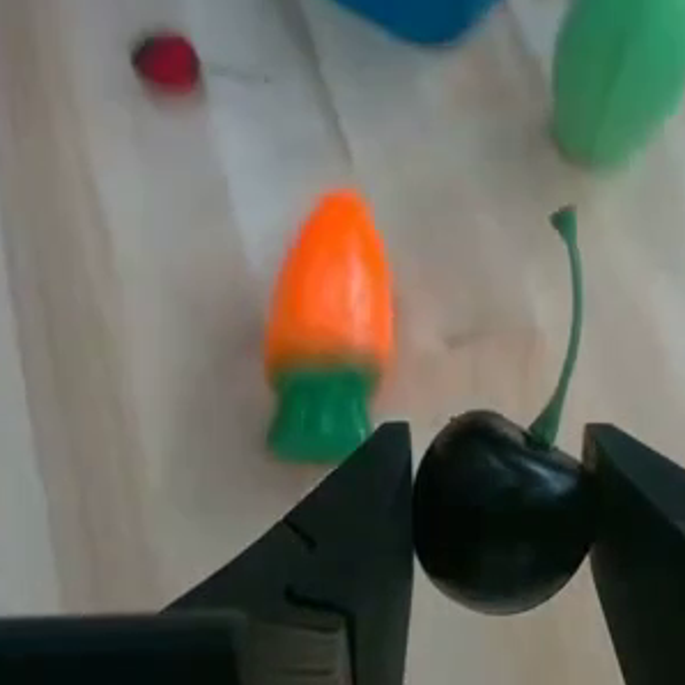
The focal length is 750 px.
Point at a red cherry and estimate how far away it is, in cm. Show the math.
Position in the image: (164, 56)
Edge pixels: (134, 63), (198, 63)
Size in pixels = 198 - 134 = 64 px
Actual size ≈ 2.3 cm
Distance = focal length * actual size / size in pixels = 750 * 2.3 / 64 = 27.0 cm
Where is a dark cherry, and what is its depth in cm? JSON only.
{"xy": [502, 488], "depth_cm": 9.2}
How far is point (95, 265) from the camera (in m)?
0.251
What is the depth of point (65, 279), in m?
0.248
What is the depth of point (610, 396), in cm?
24.8
